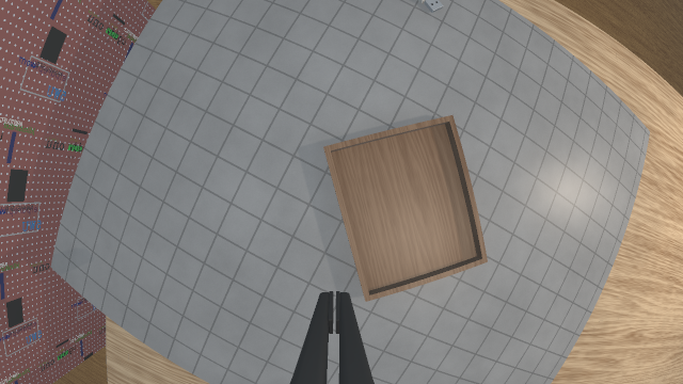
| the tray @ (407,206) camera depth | 23.6 cm |
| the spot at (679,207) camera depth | 25.4 cm |
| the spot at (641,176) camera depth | 25.0 cm |
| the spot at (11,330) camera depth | 28.5 cm |
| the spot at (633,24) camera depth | 89.2 cm |
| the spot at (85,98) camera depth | 41.2 cm |
